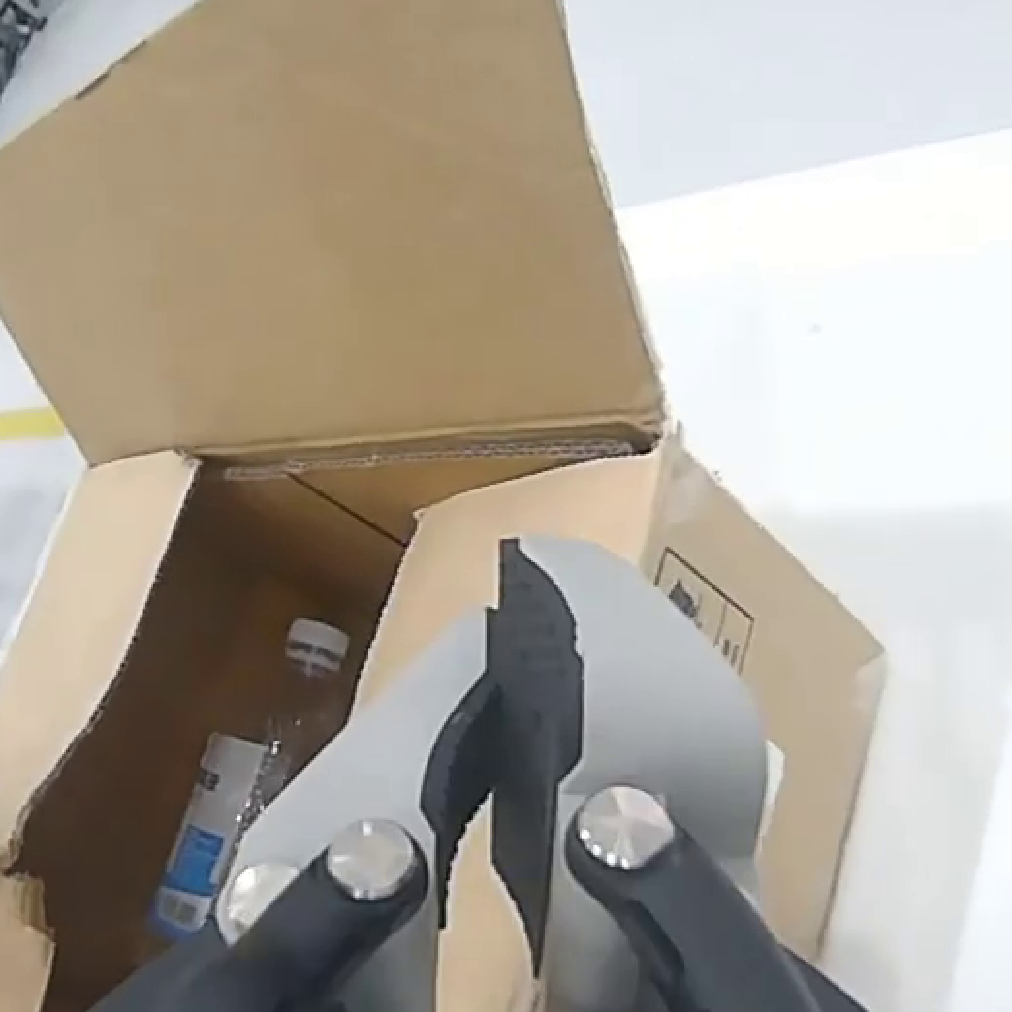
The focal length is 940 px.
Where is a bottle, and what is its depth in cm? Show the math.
Location: (239, 774)
Opposite edges: (153, 911), (343, 632)
Apparent size = sqrt((343 - 153)^2 + (911 - 632)^2) = 338 px
Real size ≈ 15.5 cm
Depth = focal length * real size / apparent size = 940 * 15.5 / 338 = 43.1 cm
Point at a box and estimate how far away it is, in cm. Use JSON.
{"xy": [307, 268], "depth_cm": 25.0}
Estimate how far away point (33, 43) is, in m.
4.319
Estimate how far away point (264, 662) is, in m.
0.466
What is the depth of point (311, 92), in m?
0.213
